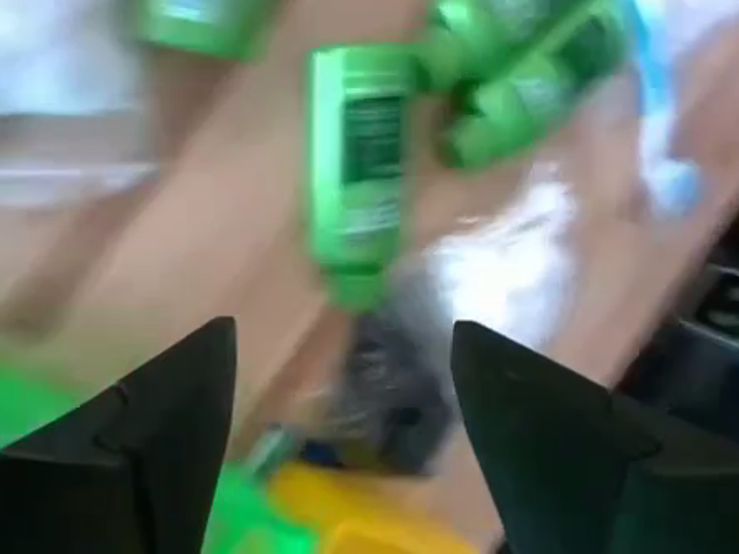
**Question:** How much does the green bottle seen at (362,77) measure along its longest side (millimetres)?
**Answer:** about 101 millimeters

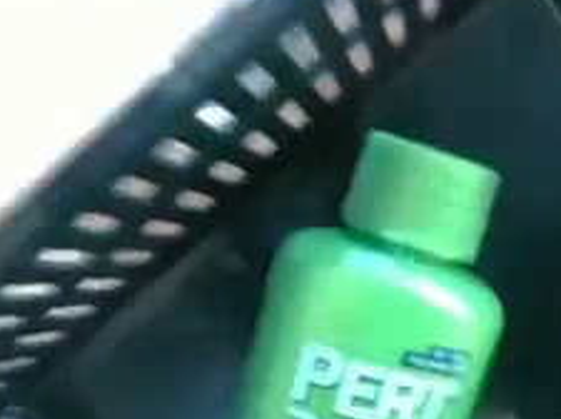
**Question:** How much does the cap measure along its longest side (millimetres)?
**Answer:** about 21 millimeters

